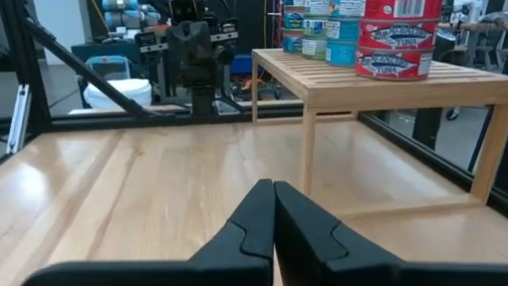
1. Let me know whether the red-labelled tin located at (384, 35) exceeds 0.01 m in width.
Yes.
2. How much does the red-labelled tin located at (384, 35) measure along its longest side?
0.078 m.
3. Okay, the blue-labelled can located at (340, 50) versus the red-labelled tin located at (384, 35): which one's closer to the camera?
The red-labelled tin.
